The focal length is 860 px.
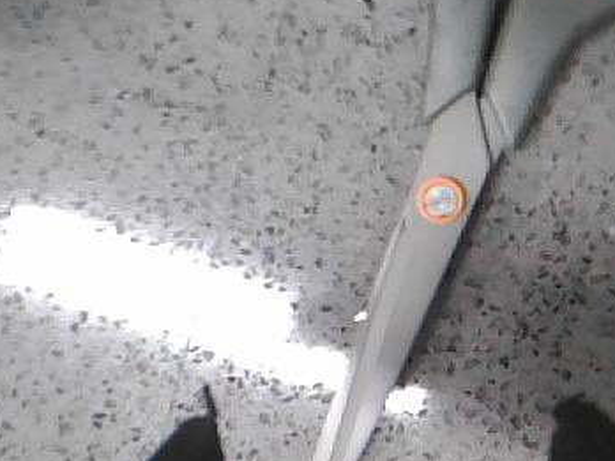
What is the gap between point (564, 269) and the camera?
0.196 meters

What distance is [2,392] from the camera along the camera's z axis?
22.4cm

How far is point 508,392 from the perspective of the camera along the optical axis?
0.199 m

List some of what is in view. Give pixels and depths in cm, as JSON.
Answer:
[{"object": "scissors", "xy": [439, 188], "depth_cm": 19.3}]

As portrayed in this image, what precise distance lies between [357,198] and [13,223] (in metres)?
0.086

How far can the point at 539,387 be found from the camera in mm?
198

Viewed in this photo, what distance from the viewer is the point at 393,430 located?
205 mm

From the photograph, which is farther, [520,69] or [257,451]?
[257,451]

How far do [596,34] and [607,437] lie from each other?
0.121 metres

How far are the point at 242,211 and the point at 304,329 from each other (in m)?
0.032

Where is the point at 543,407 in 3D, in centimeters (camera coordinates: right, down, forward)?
(5.5, 4.1, 19.8)

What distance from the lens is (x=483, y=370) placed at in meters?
0.201

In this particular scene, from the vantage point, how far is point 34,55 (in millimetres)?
220

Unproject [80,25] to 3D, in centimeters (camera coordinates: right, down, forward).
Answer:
(-5.5, -5.0, 21.8)

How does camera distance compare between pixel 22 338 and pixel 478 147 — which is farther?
pixel 22 338

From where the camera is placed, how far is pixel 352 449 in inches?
8.10

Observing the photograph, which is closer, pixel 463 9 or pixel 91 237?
pixel 463 9

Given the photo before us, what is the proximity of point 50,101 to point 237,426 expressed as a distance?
0.091 meters
